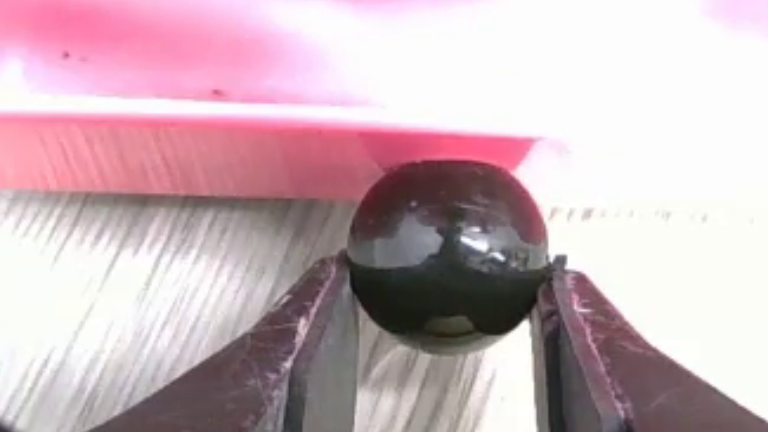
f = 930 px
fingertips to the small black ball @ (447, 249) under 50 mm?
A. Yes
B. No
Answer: A
